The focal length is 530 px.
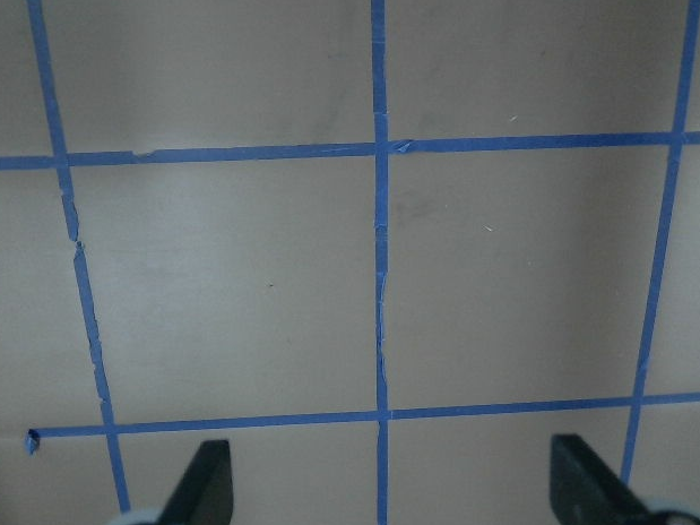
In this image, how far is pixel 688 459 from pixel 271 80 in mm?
517

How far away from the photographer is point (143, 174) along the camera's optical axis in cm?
40.0

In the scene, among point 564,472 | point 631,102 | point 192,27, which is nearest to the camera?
point 564,472

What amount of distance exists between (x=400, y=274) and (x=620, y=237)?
18.4 cm

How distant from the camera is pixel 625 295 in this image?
1.481 feet

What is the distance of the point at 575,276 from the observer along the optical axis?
0.444m

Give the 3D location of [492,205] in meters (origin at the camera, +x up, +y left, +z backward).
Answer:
(0.046, -0.114, -0.422)

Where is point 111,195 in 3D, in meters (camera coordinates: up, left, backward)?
(0.052, 0.184, -0.403)

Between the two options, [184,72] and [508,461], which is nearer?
[184,72]

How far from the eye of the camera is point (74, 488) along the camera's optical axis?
48.1cm

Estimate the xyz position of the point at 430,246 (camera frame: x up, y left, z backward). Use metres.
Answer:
(0.013, -0.066, -0.429)

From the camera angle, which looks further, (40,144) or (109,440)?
(109,440)

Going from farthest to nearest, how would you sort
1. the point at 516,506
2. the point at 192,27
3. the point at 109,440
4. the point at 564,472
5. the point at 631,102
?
the point at 516,506
the point at 109,440
the point at 631,102
the point at 192,27
the point at 564,472

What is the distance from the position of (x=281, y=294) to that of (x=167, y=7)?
22.8 centimetres

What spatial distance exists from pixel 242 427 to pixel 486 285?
0.249m

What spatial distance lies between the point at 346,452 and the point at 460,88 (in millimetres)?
329

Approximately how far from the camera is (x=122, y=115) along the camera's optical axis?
386 millimetres

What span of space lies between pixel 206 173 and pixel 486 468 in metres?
0.369

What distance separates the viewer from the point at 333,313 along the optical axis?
0.442 m

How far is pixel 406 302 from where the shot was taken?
1.454 feet

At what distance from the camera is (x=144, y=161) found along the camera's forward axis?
39.7 cm

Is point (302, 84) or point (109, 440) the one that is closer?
point (302, 84)

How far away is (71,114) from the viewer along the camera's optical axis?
38.4cm
